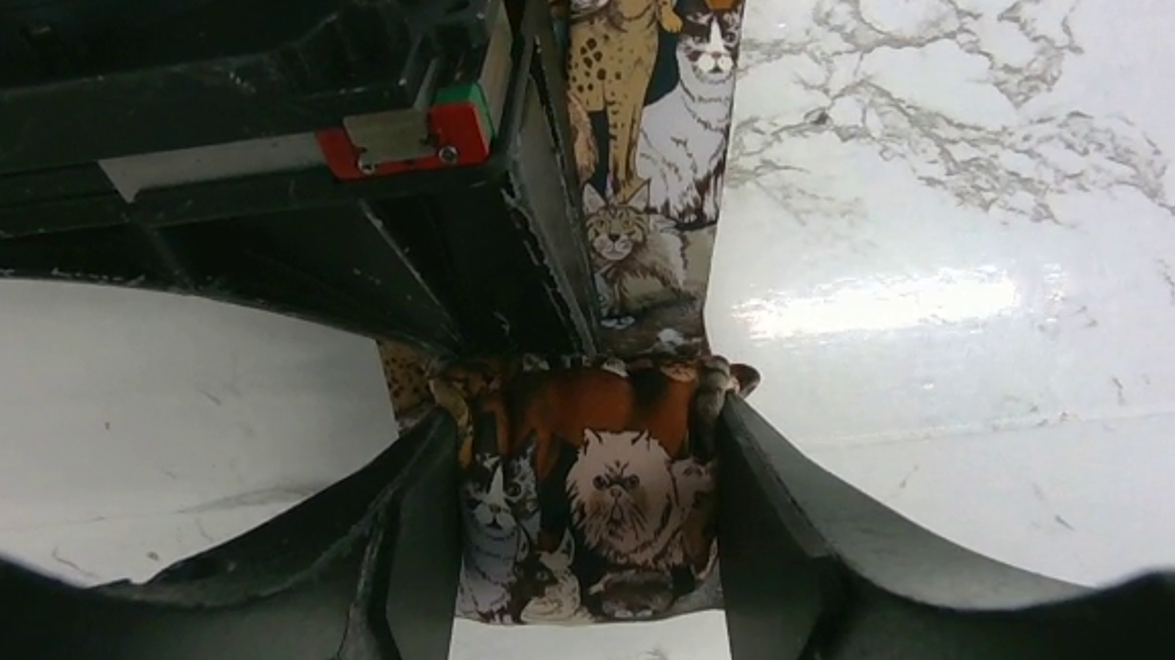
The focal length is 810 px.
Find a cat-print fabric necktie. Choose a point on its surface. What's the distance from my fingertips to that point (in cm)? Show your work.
Where the fingertips would meet: at (589, 412), depth ≈ 14.9 cm
Cat-print fabric necktie: at (589, 462), depth ≈ 12.0 cm
Ahead = object depth - fingertip depth = 12.0 - 14.9 = -2.9 cm
Right of the fingertips ≈ 0.0 cm
Down from the fingertips ≈ 0.4 cm
Total distance = √(ahead² + right² + down²) = √((-2.9)² + 0.0² + 0.4²) = 2.9 cm
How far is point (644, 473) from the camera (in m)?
0.121
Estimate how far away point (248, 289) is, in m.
0.131
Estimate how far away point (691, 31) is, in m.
0.145
